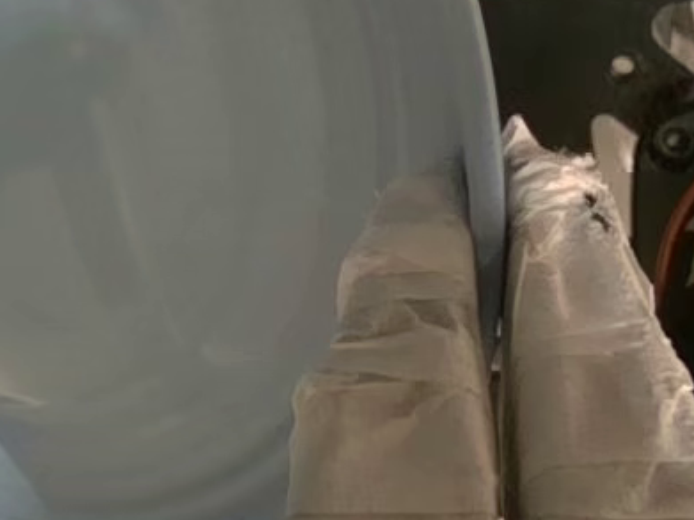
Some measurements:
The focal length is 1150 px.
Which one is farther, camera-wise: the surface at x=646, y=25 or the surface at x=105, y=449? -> surface at x=646, y=25
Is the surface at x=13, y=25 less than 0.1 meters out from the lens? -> No.
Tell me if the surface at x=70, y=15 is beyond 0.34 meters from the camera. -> No.
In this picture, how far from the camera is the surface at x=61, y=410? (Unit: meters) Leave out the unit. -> 0.202
